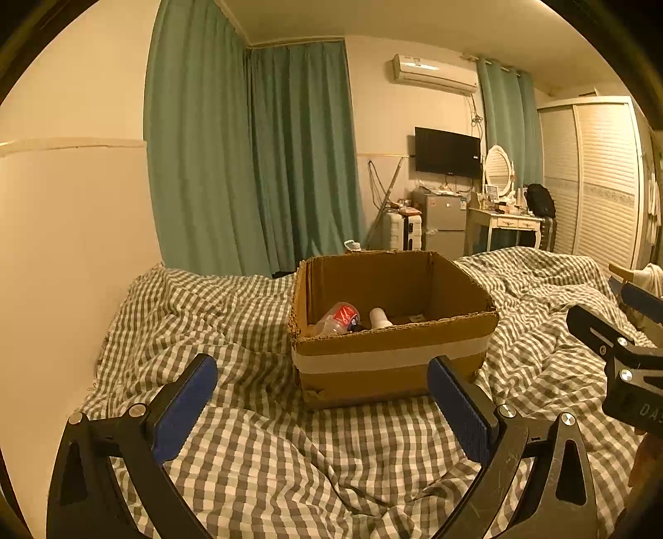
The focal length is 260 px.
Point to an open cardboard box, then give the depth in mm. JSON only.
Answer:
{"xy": [394, 357], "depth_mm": 288}

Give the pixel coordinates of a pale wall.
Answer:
(75, 249)

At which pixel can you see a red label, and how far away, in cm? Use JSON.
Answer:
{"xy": [338, 317], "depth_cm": 44.5}

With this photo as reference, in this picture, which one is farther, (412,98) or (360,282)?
(412,98)

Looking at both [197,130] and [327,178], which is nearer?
[197,130]

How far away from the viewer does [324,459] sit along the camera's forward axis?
266mm

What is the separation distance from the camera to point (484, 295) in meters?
0.32

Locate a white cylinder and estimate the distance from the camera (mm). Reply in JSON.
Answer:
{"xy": [379, 318], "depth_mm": 483}

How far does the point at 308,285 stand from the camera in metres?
0.49

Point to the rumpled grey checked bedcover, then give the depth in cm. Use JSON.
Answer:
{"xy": [290, 448], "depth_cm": 26.4}

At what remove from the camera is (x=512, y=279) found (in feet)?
2.13

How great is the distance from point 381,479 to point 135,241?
859 mm

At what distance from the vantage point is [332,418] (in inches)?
12.76

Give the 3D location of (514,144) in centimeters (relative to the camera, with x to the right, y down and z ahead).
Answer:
(207.8, -149.7, 185.2)

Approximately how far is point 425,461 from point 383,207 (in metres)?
2.29

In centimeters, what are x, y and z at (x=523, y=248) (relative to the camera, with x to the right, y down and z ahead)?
(74.1, -13.0, 71.3)

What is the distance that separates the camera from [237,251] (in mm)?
1724

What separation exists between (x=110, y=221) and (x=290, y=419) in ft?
2.24

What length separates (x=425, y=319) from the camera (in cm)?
50.8

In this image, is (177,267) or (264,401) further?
(177,267)

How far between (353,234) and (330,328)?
2028 millimetres

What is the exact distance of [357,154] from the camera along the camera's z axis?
6.978 ft
